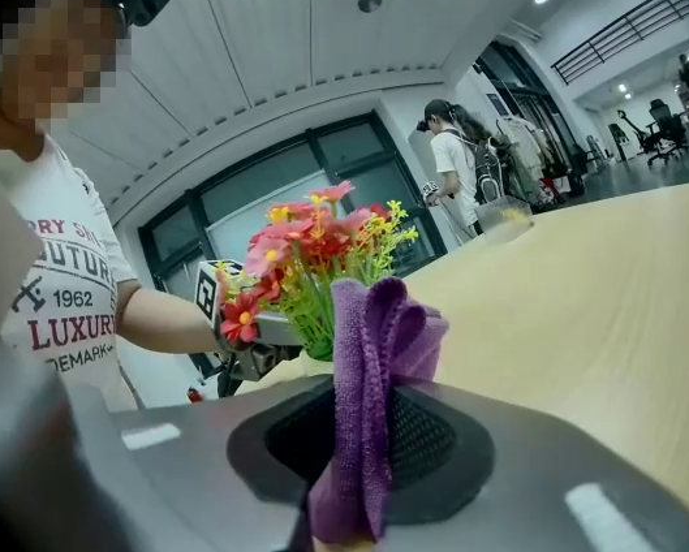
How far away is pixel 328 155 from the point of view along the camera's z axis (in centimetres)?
244.5

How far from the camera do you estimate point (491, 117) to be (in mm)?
2102

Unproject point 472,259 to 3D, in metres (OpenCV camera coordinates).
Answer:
(0.334, -0.044, 0.453)

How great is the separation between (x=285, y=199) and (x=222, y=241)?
38.30 inches

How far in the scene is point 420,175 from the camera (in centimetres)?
217.2

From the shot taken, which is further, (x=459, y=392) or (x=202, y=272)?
(x=202, y=272)

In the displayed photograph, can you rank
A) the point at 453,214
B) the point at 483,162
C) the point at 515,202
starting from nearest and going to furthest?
the point at 515,202
the point at 483,162
the point at 453,214

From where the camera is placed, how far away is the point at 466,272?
395 mm

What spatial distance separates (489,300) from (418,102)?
3094mm

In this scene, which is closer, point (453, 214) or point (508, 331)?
point (508, 331)

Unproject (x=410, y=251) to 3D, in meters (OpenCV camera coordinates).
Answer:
(0.884, -0.327, 2.525)

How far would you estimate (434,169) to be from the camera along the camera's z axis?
1.90m

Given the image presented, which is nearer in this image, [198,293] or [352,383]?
[352,383]

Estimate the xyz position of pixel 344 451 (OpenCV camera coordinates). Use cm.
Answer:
(-0.2, 8.3, 7.5)

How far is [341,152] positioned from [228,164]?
1513 millimetres

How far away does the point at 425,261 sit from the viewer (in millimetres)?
2574

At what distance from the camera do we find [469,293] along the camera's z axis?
12.01 inches

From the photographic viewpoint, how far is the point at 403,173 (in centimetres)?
242.6

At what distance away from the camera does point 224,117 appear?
171.9 centimetres

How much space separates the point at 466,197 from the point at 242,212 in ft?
8.06

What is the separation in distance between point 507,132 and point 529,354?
351.7 centimetres

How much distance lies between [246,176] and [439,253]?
9.283ft

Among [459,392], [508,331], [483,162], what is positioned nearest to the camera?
[459,392]
